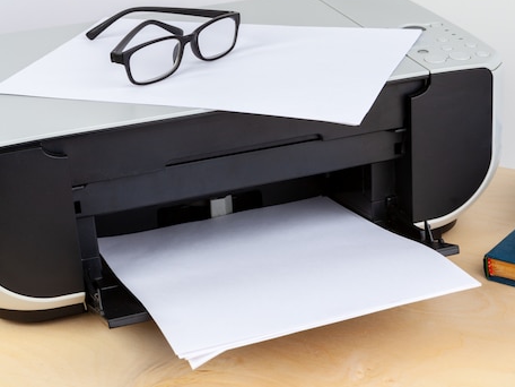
distance the printer side panel at column 447, row 143 and the eyeglass lens at column 155, row 60
Measure in feet. A rough figure will do.
Answer:
Approximately 1 foot.
Is the printer side panel at column 447, row 143's width under 0.4 feet?
Answer:
yes
